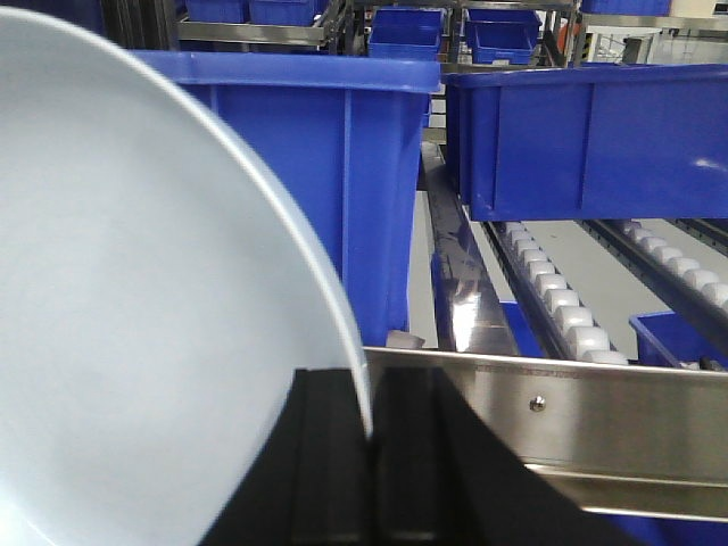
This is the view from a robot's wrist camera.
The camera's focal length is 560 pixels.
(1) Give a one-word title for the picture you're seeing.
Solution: Storage
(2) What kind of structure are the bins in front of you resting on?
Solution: A metal rack with rollers
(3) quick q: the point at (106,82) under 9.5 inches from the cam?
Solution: yes
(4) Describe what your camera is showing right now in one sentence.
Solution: A large, smooth white round object fills the left side of the view next to a dark shape at the bottom, with blue plastic bins on a shiny metal rack with white rollers behind them.
